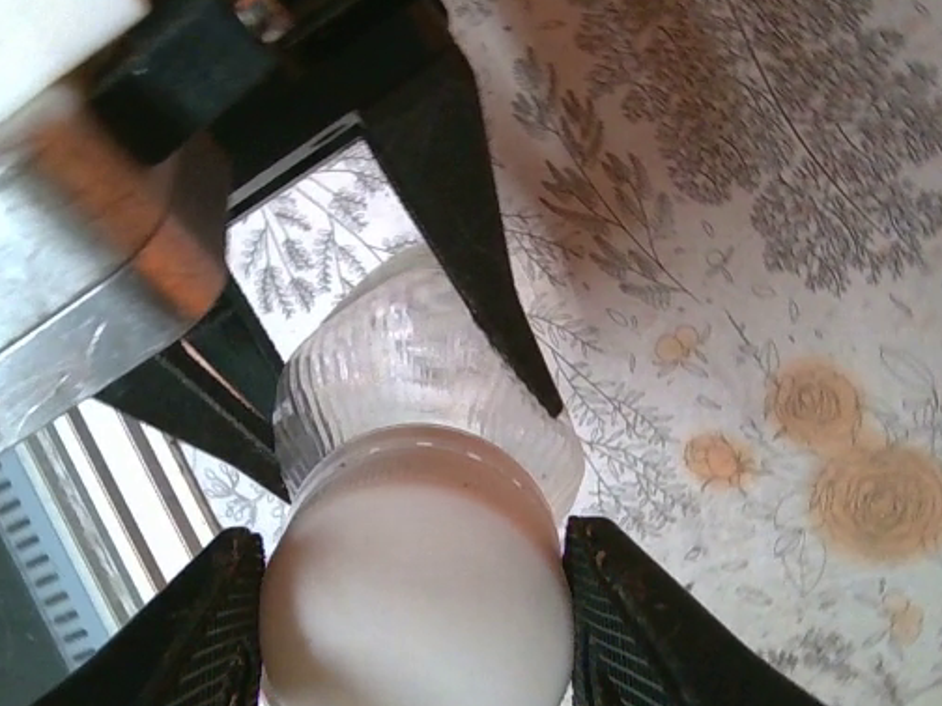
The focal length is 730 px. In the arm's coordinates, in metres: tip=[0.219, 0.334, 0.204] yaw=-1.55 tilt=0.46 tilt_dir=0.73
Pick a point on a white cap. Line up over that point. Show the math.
White cap: at (412, 609)
Where the gripper would land: (412, 558)
Error right in the picture ≈ 0.002 m
Error up in the picture ≈ -0.003 m
Picture right, in the arm's axes = (cos(yaw), sin(yaw)) = (cos(-1.55), sin(-1.55)) = (0.021, -1.000)
Picture up, in the arm's axes = (-sin(yaw), cos(yaw)) = (1.000, 0.021)
Move = error right × picture right + error up × picture up = 0.002 × (0.021, -1.000) + (-0.003) × (1.000, 0.021) = (-0.003, -0.002) m
Target = tip + move = (0.219, 0.334) + (-0.003, -0.002) = (0.216, 0.332) m
Distance to move = √((-0.003)² + (-0.002)²) = 0.004 m
Lined up before the move (within 0.02 m)? 0.004 < 0.02, so yes
